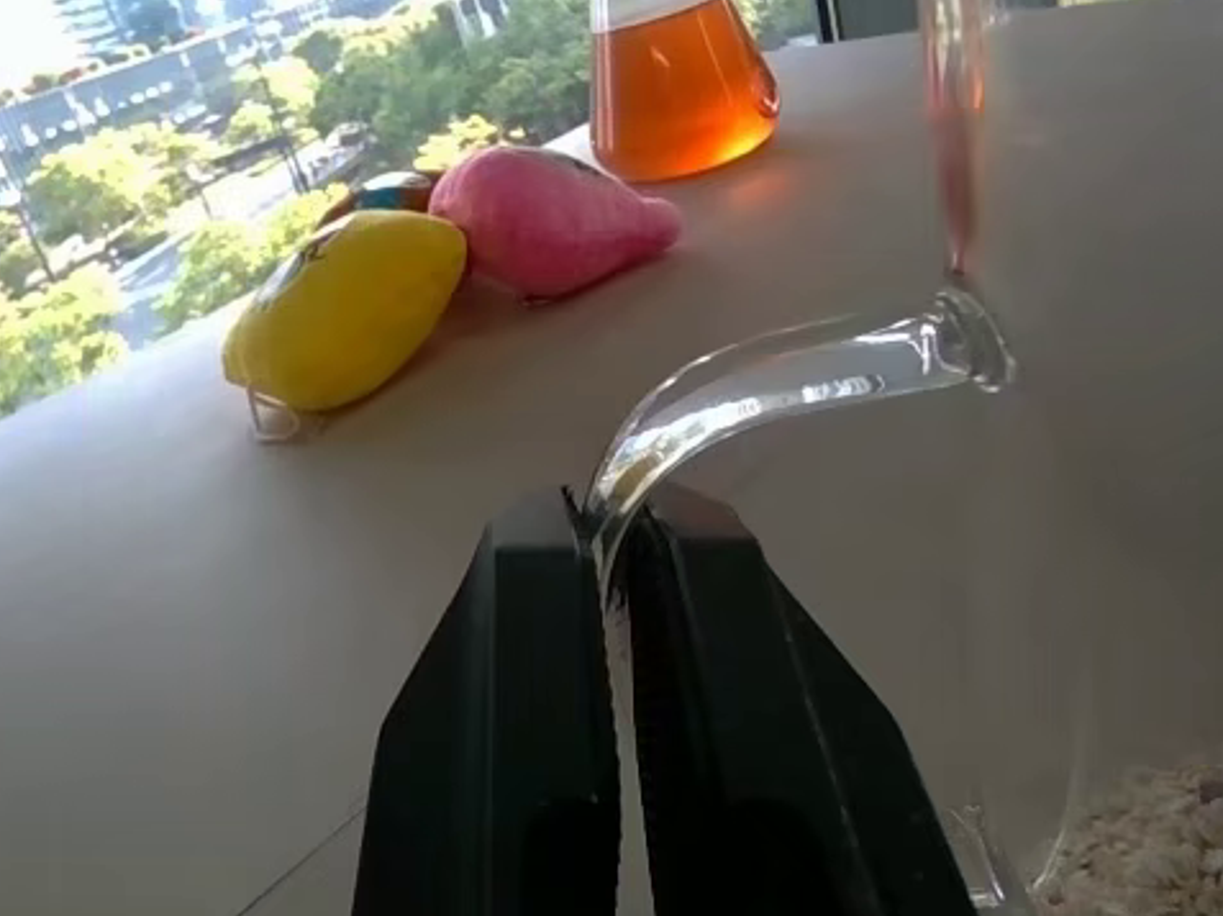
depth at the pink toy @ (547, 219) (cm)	38.7
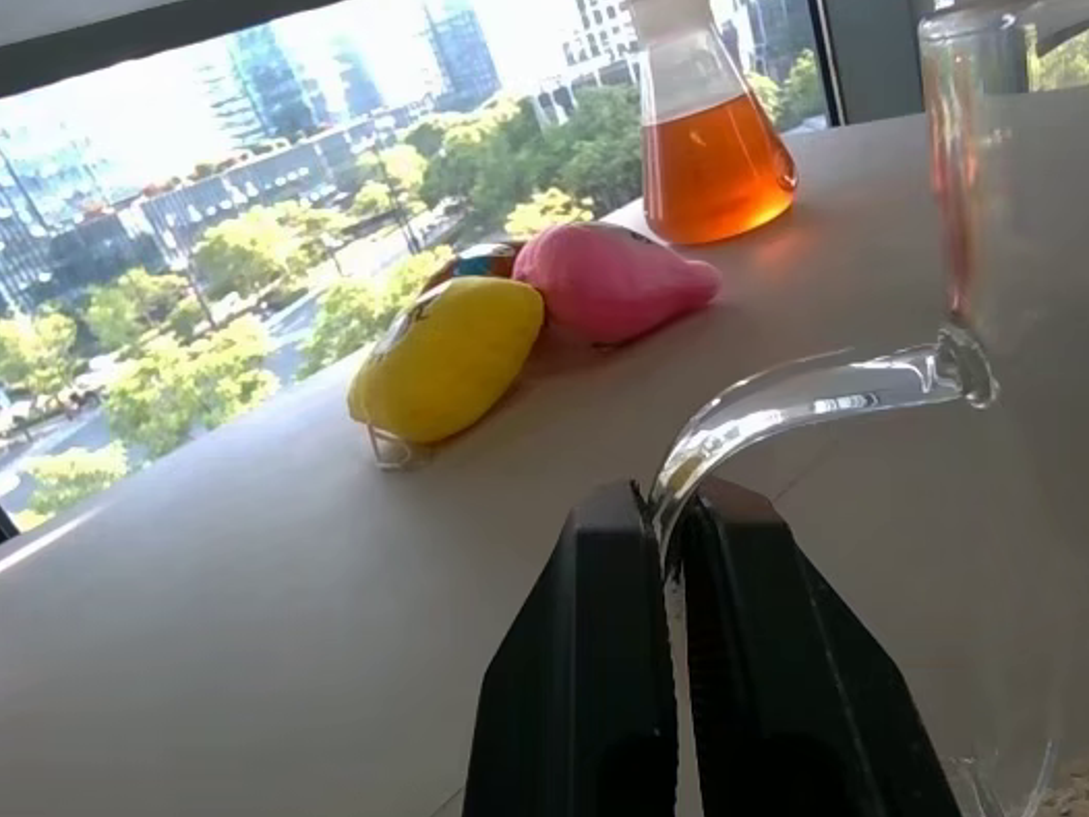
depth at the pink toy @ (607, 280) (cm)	38.5
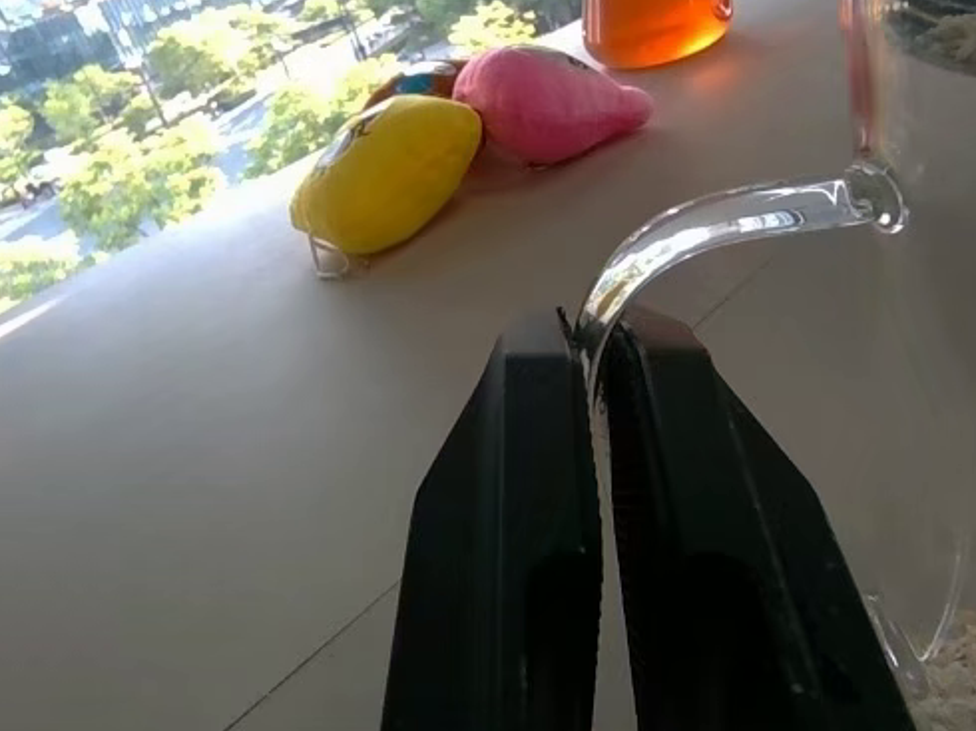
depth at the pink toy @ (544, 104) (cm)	38.1
